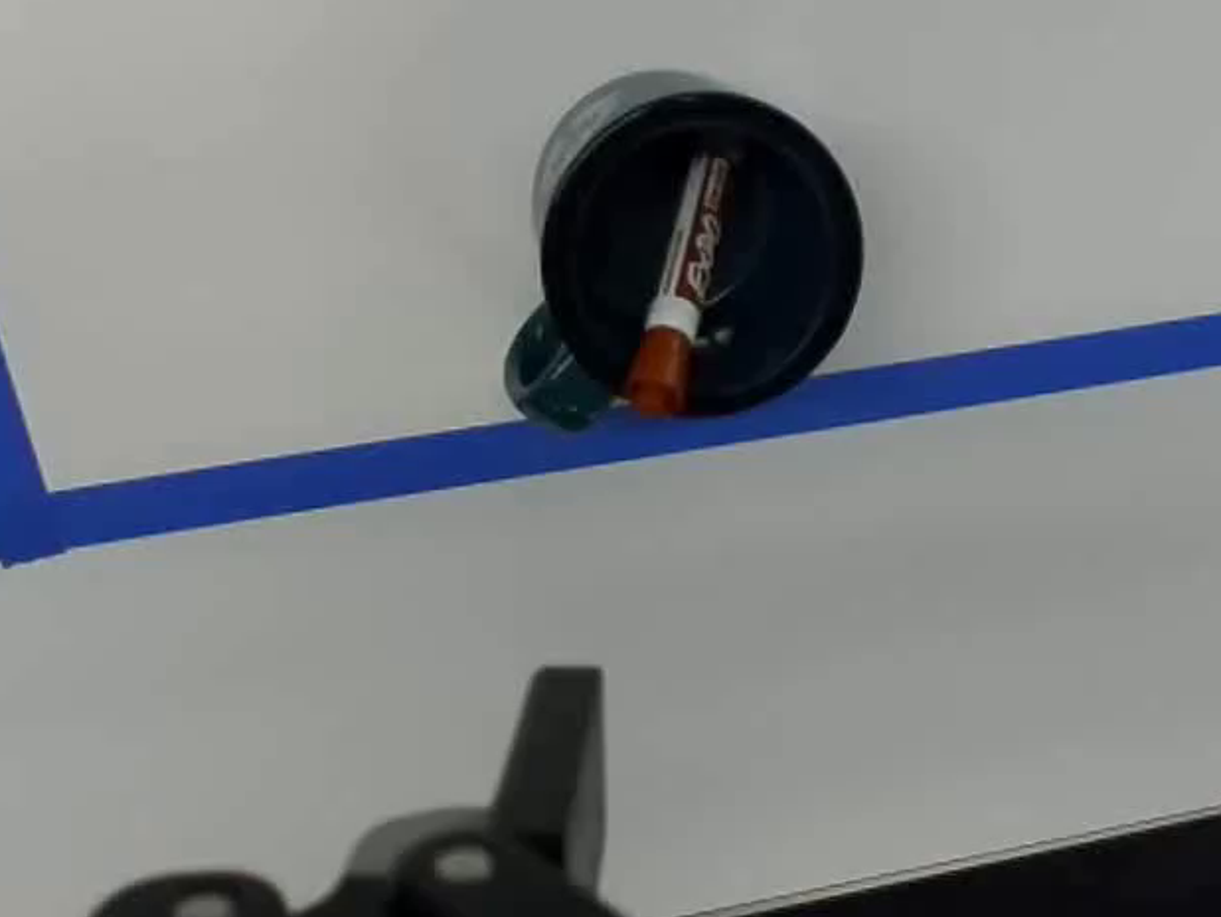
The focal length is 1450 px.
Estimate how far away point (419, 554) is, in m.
0.58
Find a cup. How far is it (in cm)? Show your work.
Location: (803, 257)
Edges: (537, 237), (857, 284)
Size in the image = sqrt((857 - 537)^2 + (284 - 237)^2) = 323 px
Real size: about 10.4 cm
Depth = focal length * real size / size in the image = 1450 * 10.4 / 323 = 46.7 cm
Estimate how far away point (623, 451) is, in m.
0.58
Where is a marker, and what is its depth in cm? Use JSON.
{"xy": [678, 287], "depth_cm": 47.2}
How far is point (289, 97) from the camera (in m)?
0.50
